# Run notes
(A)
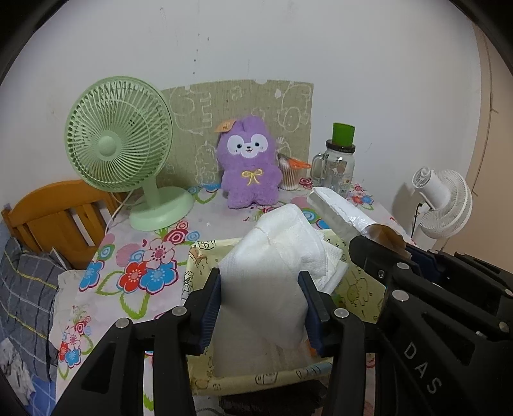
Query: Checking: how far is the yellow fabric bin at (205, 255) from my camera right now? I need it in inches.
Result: 8.7
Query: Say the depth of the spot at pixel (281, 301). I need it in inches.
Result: 3.9
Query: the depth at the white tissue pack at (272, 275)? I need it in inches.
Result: 4.2
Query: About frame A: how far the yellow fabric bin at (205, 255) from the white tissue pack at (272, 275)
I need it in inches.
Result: 5.3
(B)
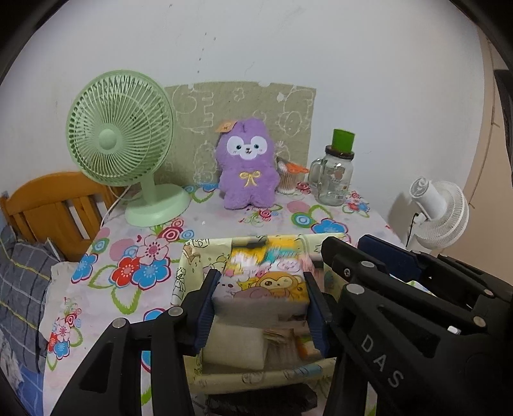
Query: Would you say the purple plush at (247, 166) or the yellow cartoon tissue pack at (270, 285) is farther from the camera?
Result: purple plush
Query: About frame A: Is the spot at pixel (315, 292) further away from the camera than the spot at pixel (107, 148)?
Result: no
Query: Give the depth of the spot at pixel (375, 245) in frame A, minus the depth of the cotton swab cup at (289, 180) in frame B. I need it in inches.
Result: -15.4
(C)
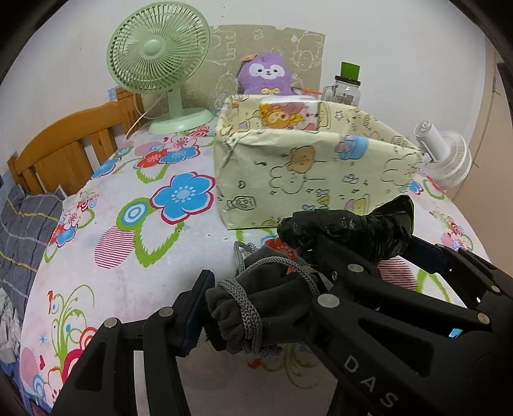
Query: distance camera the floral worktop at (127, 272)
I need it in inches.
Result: 6.1
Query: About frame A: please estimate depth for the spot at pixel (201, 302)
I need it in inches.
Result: 3.3
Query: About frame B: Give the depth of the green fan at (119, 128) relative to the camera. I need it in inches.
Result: 8.7
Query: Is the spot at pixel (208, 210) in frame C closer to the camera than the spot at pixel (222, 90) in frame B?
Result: yes
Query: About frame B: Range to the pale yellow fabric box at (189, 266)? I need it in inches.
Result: 7.9
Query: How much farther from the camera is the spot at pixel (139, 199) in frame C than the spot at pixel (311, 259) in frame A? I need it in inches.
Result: 4.1
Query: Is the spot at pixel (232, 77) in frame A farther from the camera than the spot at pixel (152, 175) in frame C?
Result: yes
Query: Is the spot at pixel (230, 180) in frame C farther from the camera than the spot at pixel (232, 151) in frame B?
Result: no
